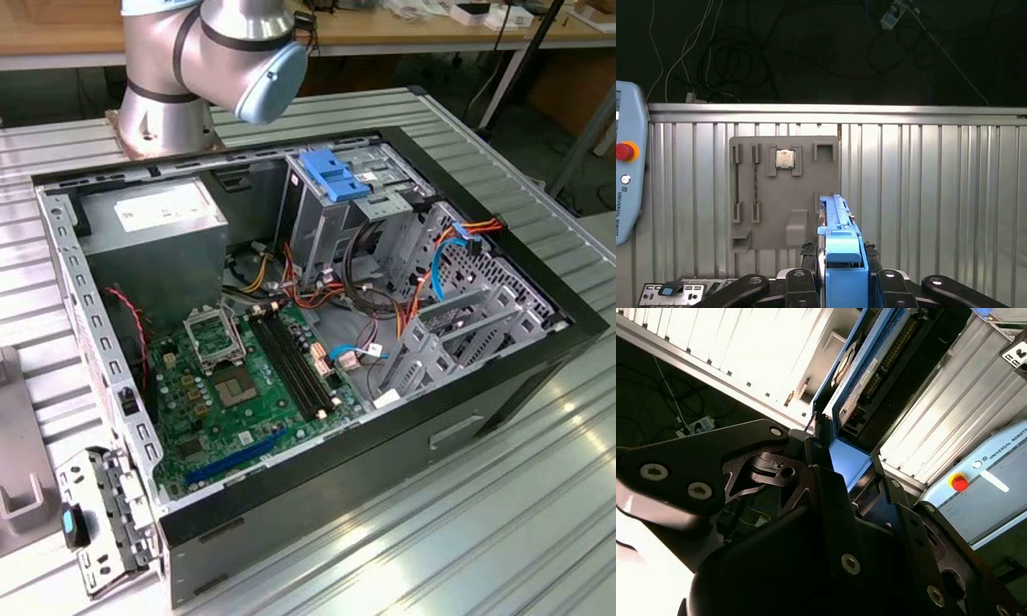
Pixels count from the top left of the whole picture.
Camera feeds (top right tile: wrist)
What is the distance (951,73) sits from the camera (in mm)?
1336

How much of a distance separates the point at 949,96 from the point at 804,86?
29.77 inches

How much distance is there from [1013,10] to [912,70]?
2.010 ft

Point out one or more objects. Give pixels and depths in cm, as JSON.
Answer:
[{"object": "teach pendant", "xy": [626, 169], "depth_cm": 45.3}, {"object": "grey fixture plate", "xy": [784, 195], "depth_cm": 48.8}]

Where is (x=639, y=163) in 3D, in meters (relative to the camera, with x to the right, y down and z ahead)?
(-0.323, 0.017, 0.456)

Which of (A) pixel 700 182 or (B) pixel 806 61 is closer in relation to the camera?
(A) pixel 700 182

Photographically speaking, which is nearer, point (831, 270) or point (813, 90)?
point (831, 270)

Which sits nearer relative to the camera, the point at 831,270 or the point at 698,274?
the point at 831,270

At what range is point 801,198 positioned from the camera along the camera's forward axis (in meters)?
0.489

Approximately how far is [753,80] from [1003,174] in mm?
1141

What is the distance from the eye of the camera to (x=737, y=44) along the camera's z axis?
4.269 ft

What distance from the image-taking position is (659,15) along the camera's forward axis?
130.9 centimetres

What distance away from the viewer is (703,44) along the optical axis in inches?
51.35

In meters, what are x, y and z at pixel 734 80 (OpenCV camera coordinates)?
(-0.438, -0.370, 1.304)

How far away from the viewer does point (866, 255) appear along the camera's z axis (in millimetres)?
139

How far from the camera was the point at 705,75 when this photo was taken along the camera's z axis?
51.38 inches

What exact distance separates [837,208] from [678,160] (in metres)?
0.404

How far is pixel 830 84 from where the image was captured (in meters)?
1.311
